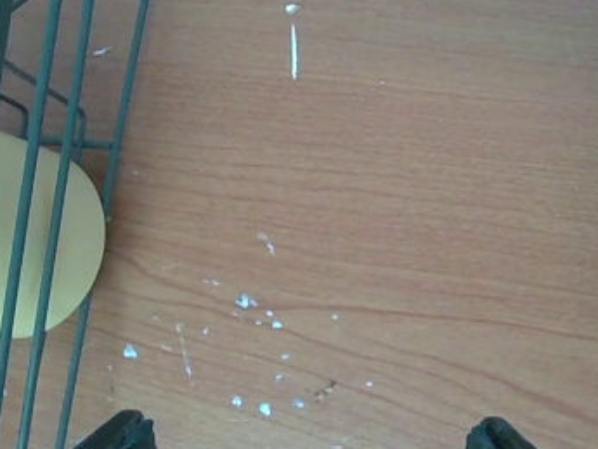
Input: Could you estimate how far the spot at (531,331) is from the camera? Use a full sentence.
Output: The camera is separated from the spot at (531,331) by 9.7 inches.
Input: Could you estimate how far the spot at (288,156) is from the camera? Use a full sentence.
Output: The camera is separated from the spot at (288,156) by 11.0 inches.
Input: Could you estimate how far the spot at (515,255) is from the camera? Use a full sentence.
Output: The camera is separated from the spot at (515,255) by 9.9 inches.
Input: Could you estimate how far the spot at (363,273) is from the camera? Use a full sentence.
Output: The camera is separated from the spot at (363,273) by 10.5 inches.
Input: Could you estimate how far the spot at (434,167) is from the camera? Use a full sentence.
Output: The camera is separated from the spot at (434,167) by 10.3 inches.
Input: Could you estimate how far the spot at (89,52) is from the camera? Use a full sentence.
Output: The camera is separated from the spot at (89,52) by 12.2 inches.
